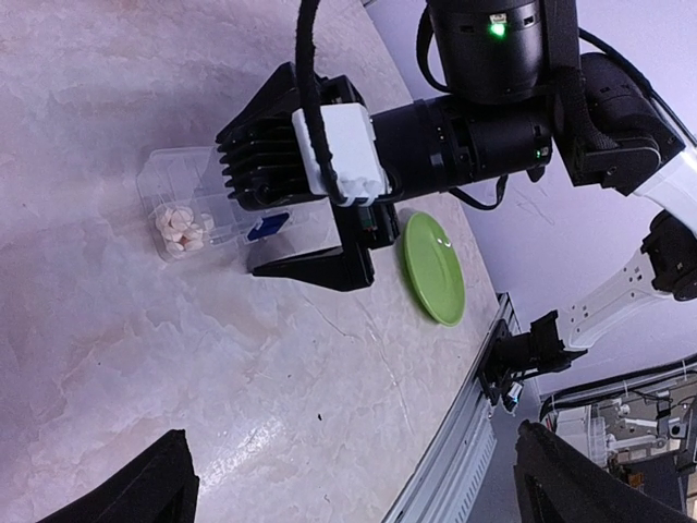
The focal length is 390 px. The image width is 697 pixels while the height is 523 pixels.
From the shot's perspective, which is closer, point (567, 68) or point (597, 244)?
point (567, 68)

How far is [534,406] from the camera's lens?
73.0 cm

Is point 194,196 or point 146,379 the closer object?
point 146,379

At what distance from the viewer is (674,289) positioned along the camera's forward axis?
0.309 metres

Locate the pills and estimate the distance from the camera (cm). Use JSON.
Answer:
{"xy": [183, 228], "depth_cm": 20.7}

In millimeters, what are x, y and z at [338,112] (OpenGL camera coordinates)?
(-5, 68, -167)

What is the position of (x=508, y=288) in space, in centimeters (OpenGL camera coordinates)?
(34.2, -5.6, -78.5)

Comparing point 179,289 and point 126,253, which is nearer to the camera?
point 126,253

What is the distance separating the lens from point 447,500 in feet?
1.197

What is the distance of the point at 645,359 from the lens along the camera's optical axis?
0.647 m

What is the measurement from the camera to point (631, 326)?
65.2 centimetres

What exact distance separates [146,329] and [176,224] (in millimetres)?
62

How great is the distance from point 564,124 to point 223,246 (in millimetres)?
220

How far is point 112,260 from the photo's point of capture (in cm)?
18.5

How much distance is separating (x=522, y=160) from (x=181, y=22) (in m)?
0.301

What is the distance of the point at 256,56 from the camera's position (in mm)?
345

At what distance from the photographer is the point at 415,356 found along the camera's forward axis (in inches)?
15.90

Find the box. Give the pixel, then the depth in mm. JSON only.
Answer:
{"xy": [191, 185], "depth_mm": 244}
